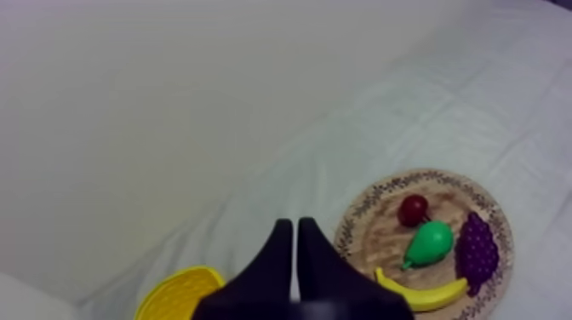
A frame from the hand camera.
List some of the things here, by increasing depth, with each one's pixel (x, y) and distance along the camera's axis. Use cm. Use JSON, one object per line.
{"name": "yellow toy banana", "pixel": [432, 299], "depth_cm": 44.0}
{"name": "purple toy grapes", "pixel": [477, 254], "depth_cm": 44.3}
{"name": "green toy pear", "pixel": [432, 242], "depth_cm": 47.5}
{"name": "red toy cherry", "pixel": [413, 210], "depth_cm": 53.5}
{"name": "yellow basket", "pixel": [177, 297], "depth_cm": 54.4}
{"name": "brown patterned plate", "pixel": [369, 236], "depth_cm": 57.5}

